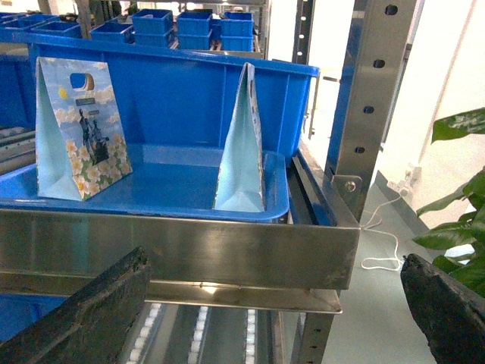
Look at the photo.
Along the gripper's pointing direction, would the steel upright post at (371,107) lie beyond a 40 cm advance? no
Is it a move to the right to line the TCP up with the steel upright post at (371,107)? yes
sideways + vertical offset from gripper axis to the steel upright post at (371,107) right by 12.9 cm / down by 2.4 cm
